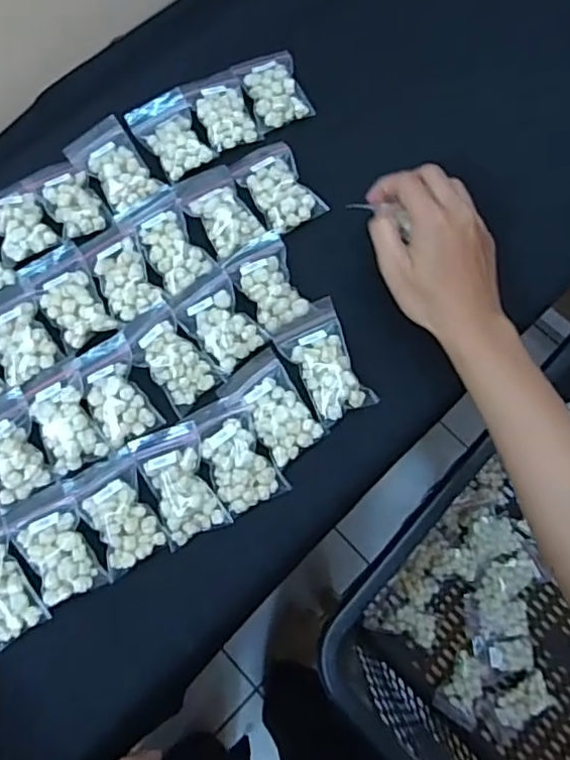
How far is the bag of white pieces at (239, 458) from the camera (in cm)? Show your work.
Edges: (204, 408), (260, 503)
Real size: about 7.4 cm
Size in the image = sqrt((260 - 204)^2 + (503 - 408)^2) = 110 px
Focal length: about 620 px
Depth = focal length * real size / size in the image = 620 * 7.4 / 110 = 41.7 cm
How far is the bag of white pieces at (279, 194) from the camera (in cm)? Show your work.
Edges: (254, 151), (302, 225)
Real size: about 6.8 cm
Size in the image = sqrt((302 - 254)^2 + (225 - 151)^2) = 88 px
Depth = focal length * real size / size in the image = 620 * 6.8 / 88 = 47.9 cm
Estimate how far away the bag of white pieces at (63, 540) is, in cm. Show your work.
Edges: (29, 498), (79, 596)
Real size: about 7.1 cm
Size in the image = sqrt((79 - 29)^2 + (596 - 498)^2) = 110 px
Depth = focal length * real size / size in the image = 620 * 7.1 / 110 = 40.0 cm
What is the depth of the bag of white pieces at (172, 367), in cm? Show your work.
Edges: (140, 317), (204, 401)
Real size: about 7.5 cm
Size in the image = sqrt((204 - 140)^2 + (401 - 317)^2) = 106 px
Depth = focal length * real size / size in the image = 620 * 7.5 / 106 = 43.9 cm
